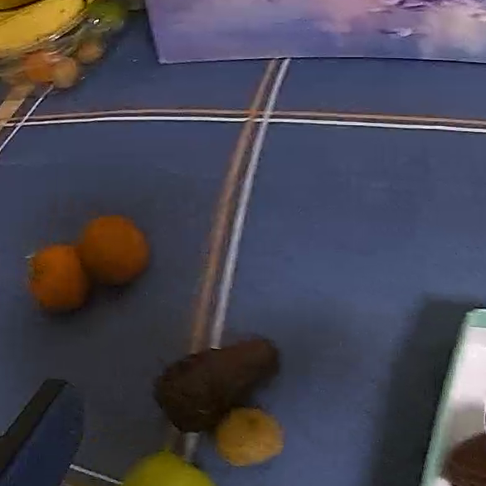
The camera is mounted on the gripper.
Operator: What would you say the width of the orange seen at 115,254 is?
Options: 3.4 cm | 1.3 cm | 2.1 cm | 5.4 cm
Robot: 3.4 cm
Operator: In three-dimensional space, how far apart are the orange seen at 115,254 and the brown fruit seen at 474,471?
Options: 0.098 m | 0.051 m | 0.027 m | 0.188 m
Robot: 0.188 m
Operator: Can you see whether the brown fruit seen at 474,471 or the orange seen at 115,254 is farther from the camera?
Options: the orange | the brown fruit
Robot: the orange
